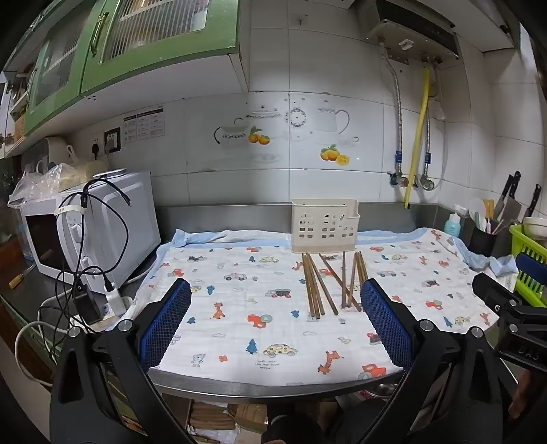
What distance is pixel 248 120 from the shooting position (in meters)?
0.587

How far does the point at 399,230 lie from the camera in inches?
28.17

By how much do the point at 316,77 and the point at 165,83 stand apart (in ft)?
1.464

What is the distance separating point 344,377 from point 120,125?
3.024 feet

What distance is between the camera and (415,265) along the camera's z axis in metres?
0.489

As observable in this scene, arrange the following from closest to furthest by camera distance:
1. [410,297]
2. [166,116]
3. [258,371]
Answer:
1. [258,371]
2. [410,297]
3. [166,116]

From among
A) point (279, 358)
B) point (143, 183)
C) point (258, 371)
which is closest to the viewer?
point (258, 371)

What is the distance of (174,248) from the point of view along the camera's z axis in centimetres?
60.4

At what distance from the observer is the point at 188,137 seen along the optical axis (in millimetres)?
590

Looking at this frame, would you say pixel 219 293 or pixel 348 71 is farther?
pixel 348 71

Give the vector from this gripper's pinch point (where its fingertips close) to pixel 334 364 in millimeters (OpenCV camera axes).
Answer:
(89, 181, 123)

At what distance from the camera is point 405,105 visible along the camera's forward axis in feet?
1.889

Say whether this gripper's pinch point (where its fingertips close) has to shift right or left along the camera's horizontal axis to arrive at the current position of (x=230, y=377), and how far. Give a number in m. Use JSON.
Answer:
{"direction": "left", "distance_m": 0.064}

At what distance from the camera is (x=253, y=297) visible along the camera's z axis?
1.354 ft

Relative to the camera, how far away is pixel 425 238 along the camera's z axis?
63.1cm

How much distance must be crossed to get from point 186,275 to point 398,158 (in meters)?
0.745

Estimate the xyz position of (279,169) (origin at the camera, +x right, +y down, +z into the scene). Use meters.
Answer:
(0.011, -0.161, 0.645)

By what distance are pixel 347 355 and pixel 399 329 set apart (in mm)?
269

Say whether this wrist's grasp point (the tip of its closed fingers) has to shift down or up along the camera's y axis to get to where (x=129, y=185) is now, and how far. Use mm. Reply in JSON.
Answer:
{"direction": "up", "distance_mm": 126}

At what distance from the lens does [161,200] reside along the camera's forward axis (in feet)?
2.144

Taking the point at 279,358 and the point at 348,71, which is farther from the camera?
the point at 348,71

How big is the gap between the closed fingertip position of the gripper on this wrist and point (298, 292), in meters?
0.322

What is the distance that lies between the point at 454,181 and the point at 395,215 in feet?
1.015

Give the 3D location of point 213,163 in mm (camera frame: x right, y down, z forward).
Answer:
(-194, -181, 625)

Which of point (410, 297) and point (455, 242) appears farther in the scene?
point (455, 242)

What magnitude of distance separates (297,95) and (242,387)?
0.717m

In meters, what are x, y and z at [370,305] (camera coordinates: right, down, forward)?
(0.050, 0.045, 0.097)
